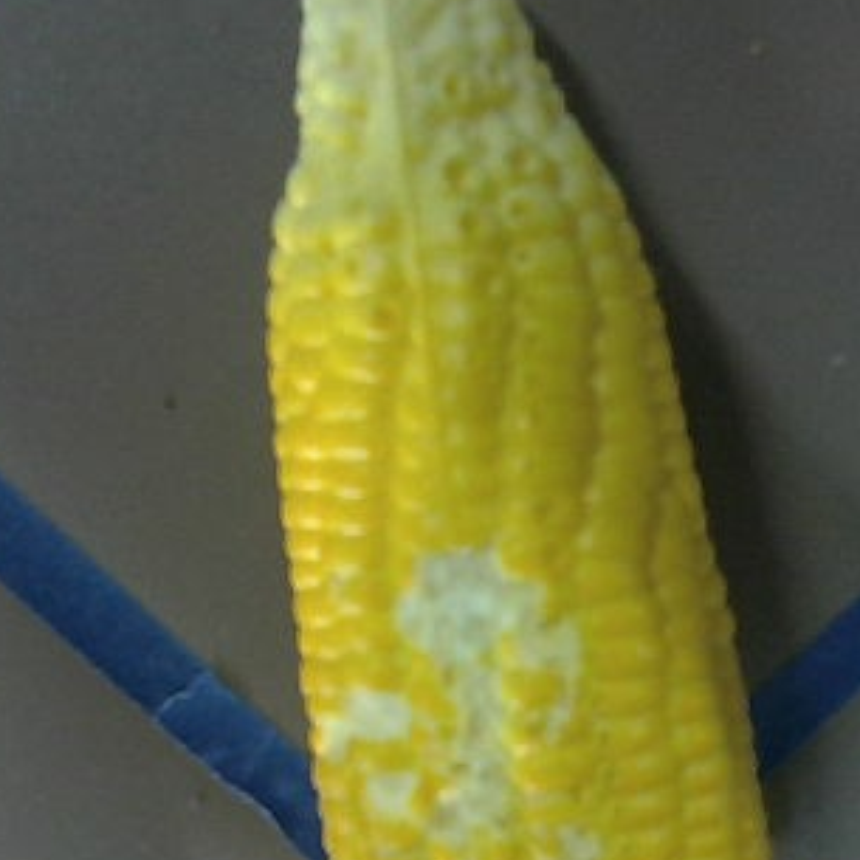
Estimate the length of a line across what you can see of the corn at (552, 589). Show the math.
True size ≈ 4.5 cm
Edges: (297, 631), (715, 563)
Size in the image = √((715 - 297)² + (631 - 563)²) = 423 px
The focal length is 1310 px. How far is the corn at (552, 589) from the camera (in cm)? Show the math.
Depth = focal length × true size / size in the image = 1310 × 4.5 / 423 = 13.9 cm
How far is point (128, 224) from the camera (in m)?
0.15
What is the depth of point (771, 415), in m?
0.17
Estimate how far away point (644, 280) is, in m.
0.14
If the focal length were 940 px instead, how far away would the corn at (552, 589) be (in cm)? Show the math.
Depth = focal length × true size / size in the image = 940 × 4.5 / 423 = 10.0 cm
